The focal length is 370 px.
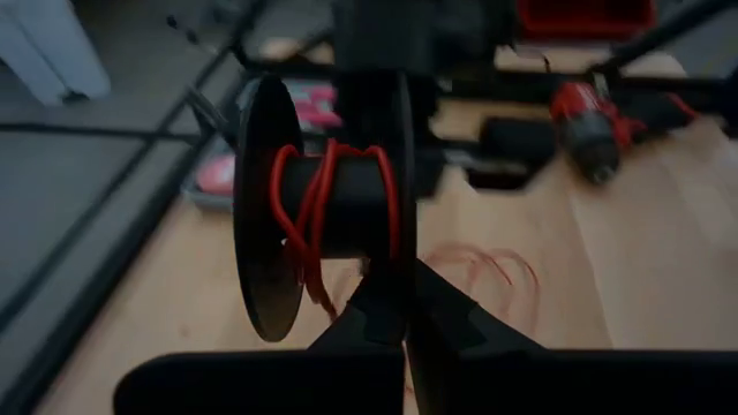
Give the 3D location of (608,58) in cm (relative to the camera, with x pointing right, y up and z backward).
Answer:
(32.9, 21.2, -51.3)

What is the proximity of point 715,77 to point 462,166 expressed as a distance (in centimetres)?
59.6

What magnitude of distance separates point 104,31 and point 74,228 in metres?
2.052

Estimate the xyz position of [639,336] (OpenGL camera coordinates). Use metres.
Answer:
(0.238, -0.112, -0.328)

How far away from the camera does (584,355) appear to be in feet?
0.118

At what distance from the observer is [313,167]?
11.2cm

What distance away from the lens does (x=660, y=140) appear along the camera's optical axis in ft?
1.669

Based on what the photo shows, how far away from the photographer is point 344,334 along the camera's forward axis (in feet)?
0.206

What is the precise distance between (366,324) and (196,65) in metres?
2.743

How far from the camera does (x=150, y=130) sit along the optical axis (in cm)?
192.9

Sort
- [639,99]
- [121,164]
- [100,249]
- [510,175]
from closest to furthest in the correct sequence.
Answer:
1. [510,175]
2. [639,99]
3. [100,249]
4. [121,164]

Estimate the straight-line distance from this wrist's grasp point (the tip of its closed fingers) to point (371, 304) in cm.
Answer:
3.7

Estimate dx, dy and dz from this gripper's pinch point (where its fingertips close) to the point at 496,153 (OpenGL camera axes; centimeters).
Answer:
(5.9, 5.0, -9.5)

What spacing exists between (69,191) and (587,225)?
2007 millimetres

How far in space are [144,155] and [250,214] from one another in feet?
6.631

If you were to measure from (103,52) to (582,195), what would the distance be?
3146 mm

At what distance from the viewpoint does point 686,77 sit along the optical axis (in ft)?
1.872

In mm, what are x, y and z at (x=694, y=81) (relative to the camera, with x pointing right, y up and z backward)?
(489, 196, -558)

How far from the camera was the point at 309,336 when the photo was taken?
340 millimetres

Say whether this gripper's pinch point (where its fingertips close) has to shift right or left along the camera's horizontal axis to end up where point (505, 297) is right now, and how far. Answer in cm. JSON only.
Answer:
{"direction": "right", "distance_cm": 11.9}

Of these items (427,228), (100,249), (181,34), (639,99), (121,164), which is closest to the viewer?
(427,228)

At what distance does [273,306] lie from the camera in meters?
0.111

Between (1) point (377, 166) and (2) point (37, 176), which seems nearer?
(1) point (377, 166)

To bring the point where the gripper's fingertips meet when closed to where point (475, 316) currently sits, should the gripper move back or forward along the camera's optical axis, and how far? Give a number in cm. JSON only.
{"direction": "back", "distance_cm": 4.0}

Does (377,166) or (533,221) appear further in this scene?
(533,221)

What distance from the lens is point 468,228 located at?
417mm

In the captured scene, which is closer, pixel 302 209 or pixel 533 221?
pixel 302 209
